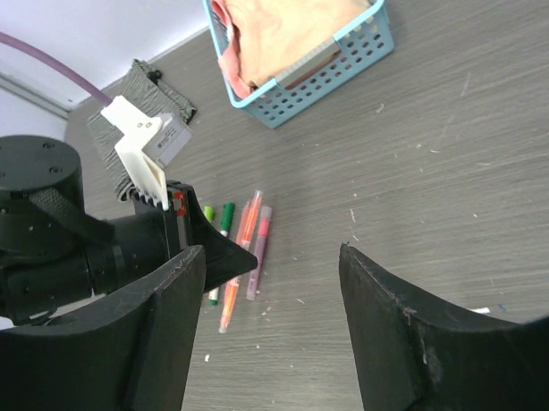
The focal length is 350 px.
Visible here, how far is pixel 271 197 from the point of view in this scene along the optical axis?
0.469m

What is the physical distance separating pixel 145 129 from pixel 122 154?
0.027 m

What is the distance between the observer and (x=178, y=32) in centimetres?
71.4

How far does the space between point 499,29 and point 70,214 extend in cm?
44.6

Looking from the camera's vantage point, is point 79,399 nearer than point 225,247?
Yes

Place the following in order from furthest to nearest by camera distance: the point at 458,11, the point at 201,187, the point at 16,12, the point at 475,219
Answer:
1. the point at 16,12
2. the point at 201,187
3. the point at 458,11
4. the point at 475,219

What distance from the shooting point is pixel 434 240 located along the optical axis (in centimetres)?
34.5

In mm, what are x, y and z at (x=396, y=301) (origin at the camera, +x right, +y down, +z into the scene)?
(30, 23, 85)

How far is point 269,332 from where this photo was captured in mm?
409

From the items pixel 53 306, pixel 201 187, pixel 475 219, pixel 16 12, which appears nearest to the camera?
pixel 53 306

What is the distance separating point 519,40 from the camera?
36.1 centimetres

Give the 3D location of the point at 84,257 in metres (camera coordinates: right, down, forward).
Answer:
(-0.135, 0.037, 0.247)

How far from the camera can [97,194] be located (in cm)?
70.5

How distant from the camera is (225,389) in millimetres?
417

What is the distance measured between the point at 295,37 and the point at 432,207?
0.265 m

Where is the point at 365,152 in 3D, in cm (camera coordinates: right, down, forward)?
(10.7, -6.3, 41.6)

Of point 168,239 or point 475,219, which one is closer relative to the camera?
point 168,239

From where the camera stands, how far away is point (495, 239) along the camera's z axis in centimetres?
31.7

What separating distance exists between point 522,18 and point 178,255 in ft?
1.426

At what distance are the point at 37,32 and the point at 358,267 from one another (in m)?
0.879

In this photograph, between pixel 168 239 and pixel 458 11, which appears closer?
pixel 168 239

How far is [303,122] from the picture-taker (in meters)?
0.479

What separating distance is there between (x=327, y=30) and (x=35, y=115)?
0.815 m
